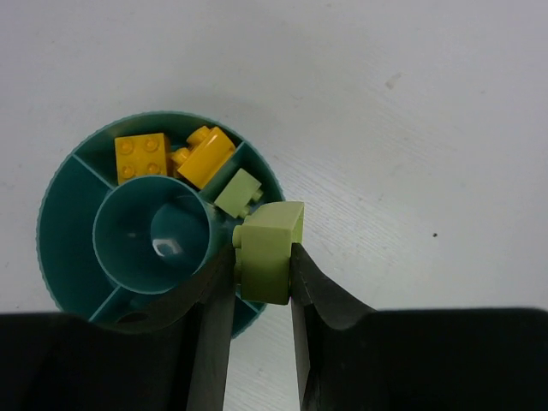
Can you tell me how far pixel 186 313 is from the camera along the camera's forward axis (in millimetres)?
75

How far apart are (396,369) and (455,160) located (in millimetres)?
332

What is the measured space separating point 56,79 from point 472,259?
0.412 meters

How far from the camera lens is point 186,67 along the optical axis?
306 millimetres

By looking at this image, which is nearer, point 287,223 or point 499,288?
point 287,223

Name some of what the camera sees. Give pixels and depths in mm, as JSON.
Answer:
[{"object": "tub", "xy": [53, 257], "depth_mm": 210}, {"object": "small green brick", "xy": [239, 193], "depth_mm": 242}]

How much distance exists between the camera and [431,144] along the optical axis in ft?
1.036

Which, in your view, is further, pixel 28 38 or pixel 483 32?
pixel 483 32

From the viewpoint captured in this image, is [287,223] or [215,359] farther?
[287,223]

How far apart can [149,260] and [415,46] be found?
307 mm

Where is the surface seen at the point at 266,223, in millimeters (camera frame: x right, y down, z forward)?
(-4, 6, 134)

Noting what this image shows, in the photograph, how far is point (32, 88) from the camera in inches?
11.69

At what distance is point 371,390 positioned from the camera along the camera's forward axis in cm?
3.5

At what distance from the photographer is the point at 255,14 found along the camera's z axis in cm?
31.4

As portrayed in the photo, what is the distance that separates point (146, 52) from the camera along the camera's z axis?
305mm

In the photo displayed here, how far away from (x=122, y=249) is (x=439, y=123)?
292 mm

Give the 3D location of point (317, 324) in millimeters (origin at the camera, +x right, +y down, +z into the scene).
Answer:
(8, 22, 64)

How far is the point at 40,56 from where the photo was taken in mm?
299
